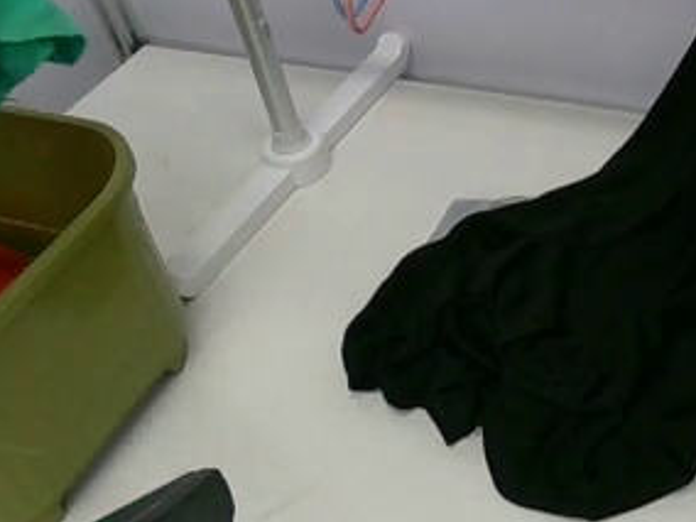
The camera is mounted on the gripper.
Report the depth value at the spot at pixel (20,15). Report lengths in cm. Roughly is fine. roughly 55 cm
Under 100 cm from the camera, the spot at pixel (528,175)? yes
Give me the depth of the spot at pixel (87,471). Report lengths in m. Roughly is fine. roughly 0.68 m
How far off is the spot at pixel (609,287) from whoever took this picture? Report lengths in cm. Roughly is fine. roughly 65 cm
